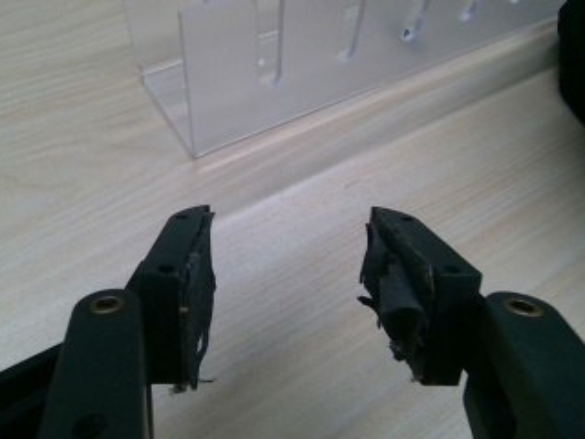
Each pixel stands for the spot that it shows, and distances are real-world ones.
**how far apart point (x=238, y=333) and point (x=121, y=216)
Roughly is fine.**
The distance is about 7 cm.

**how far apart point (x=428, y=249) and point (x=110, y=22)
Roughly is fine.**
The distance is about 24 cm.

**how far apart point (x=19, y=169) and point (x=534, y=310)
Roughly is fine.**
The distance is about 20 cm.

